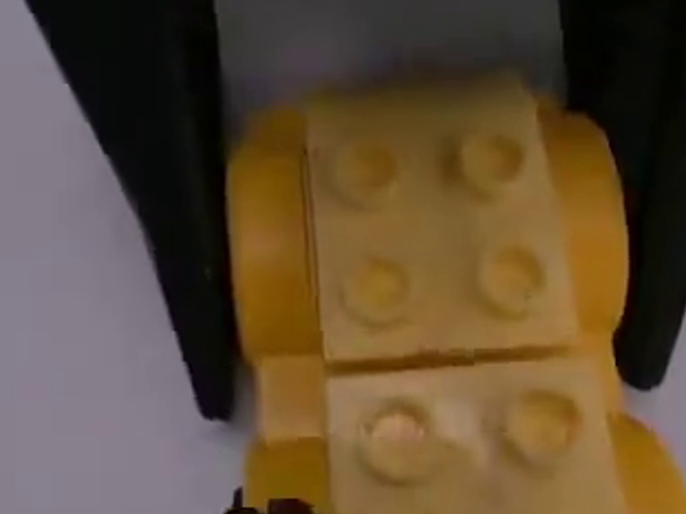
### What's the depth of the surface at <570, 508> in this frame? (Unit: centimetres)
about 10.3 centimetres

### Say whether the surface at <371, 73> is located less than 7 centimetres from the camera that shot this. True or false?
false

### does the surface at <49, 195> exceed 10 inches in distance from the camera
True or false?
false

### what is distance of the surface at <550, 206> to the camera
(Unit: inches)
about 4.5 inches

